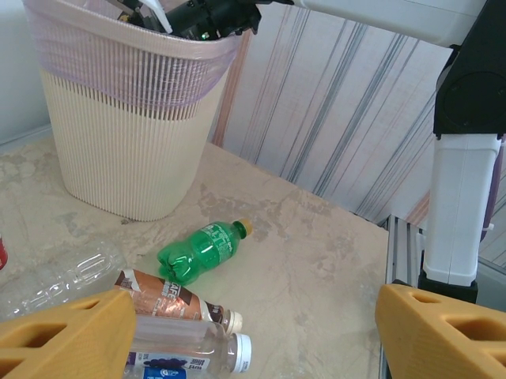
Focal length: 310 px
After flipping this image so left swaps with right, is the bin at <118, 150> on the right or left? Right.
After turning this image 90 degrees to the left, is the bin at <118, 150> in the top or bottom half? Bottom.
